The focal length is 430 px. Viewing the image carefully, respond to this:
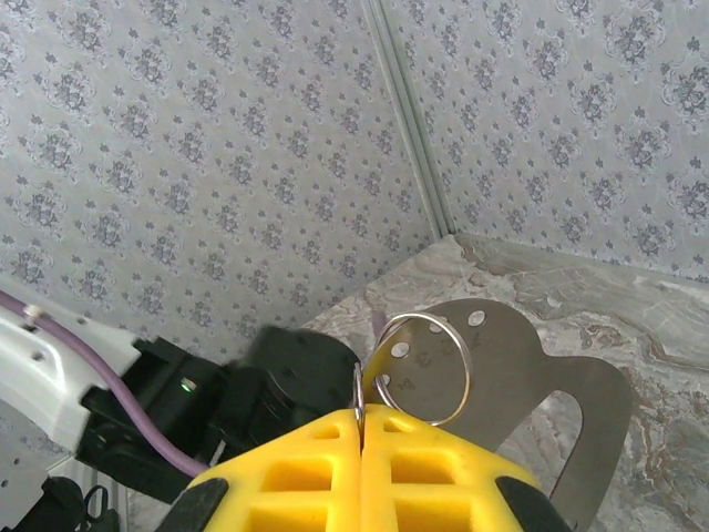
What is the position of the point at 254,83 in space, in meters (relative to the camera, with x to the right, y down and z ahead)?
(-0.173, -0.311, 0.732)

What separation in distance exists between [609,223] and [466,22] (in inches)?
14.83

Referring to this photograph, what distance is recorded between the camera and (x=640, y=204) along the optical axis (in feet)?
1.895

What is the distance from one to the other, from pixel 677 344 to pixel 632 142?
0.844 feet

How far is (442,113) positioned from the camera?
2.681ft

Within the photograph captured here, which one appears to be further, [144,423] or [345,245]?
[345,245]

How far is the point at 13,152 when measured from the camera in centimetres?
59.6

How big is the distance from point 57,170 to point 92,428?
1.751ft

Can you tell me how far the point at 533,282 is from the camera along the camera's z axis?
66.2 cm

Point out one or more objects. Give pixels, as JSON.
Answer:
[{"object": "flat grey metal plate", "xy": [520, 371]}, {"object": "keyring", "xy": [469, 367]}]

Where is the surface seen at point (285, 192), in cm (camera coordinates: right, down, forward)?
(-13.0, -13.6, 79.5)

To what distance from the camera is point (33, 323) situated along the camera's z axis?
259 millimetres

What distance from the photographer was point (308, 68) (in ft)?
2.529

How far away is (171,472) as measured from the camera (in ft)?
0.778

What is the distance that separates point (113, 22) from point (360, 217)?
1.684 feet

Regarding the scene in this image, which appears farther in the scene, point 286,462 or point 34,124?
point 34,124

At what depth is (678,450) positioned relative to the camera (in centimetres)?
36.9
